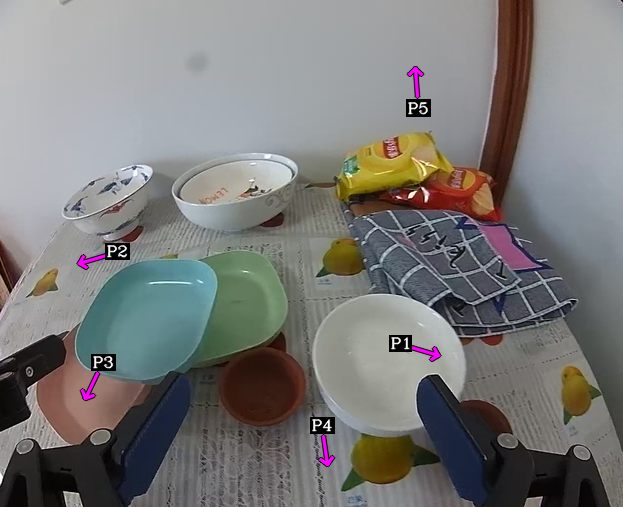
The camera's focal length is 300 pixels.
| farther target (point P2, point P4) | point P2 |
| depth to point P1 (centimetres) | 22 |
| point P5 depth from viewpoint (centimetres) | 47 |
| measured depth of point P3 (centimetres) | 22 |
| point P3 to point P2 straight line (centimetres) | 27 |
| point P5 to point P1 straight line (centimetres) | 51 |
